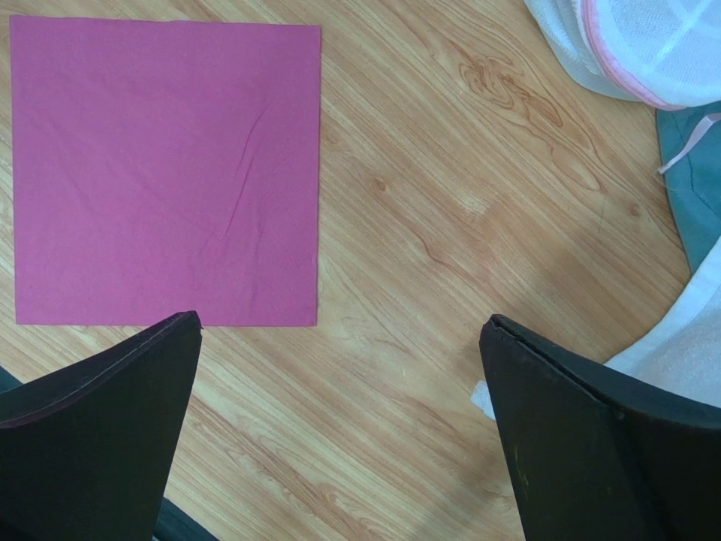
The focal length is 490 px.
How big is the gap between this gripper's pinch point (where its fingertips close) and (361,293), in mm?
185

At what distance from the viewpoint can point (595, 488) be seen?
0.084 metres

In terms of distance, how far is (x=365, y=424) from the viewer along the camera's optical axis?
1.115 feet

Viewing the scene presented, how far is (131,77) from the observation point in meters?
0.309

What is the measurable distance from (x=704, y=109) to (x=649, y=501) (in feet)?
1.162

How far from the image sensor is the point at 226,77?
316 mm

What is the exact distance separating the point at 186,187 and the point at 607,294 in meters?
0.303

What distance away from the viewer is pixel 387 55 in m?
0.327

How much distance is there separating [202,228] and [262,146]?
6.8cm

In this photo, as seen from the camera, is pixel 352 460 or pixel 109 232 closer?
pixel 109 232

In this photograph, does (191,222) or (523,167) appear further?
(523,167)

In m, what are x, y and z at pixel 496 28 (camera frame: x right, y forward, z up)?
(0.093, 0.333, 0.166)

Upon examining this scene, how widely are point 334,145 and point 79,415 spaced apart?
0.270 meters

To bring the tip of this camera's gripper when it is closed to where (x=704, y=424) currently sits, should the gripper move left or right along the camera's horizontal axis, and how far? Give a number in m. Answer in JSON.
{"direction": "right", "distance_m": 0.053}

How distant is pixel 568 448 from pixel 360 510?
11.30 inches

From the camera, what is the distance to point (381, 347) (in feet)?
1.108

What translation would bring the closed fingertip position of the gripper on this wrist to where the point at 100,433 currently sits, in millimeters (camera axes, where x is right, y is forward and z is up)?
(-42, -61, -14)

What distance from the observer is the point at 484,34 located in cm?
33.2

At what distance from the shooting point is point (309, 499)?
33.9 cm

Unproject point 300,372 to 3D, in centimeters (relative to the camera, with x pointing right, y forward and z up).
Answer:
(-4.2, 33.3, -7.0)

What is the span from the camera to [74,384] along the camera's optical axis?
0.089 m

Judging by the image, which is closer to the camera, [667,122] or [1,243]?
[1,243]

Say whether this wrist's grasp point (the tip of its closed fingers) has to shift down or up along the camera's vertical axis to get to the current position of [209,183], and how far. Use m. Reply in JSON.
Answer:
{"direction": "up", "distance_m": 0.075}

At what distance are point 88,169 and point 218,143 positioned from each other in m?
0.088

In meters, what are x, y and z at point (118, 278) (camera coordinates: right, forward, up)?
(-0.163, 0.316, -0.005)
